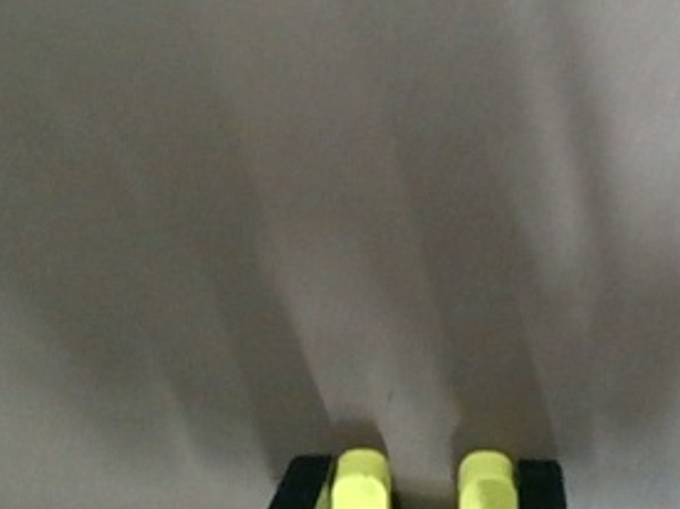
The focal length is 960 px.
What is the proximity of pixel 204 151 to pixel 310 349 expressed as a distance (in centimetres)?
3.6

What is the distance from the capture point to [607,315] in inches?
5.78

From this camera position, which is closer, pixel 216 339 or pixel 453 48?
pixel 453 48

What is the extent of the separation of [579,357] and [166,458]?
7.4 cm

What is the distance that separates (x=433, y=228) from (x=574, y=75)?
1.28 inches

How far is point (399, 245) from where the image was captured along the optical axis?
152 millimetres

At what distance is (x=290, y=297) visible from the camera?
16.0cm

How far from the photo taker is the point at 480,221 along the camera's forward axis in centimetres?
14.8

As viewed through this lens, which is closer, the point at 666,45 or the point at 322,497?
the point at 666,45

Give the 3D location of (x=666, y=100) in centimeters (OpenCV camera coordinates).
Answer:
(4.8, -2.3, 13.5)

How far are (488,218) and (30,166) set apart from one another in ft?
0.248

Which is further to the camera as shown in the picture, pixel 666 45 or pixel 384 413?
pixel 384 413

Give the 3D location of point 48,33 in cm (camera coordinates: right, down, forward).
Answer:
(-4.5, -3.5, 15.7)

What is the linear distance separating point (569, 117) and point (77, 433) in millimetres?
102

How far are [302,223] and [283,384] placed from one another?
28 mm

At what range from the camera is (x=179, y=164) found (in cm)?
15.8

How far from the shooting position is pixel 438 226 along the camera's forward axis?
15.0cm

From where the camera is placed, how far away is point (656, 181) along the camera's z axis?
0.455ft

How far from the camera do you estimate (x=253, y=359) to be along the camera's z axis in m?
0.165

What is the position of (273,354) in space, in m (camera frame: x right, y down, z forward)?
(-0.010, 0.016, 0.164)

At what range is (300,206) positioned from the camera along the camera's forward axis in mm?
155
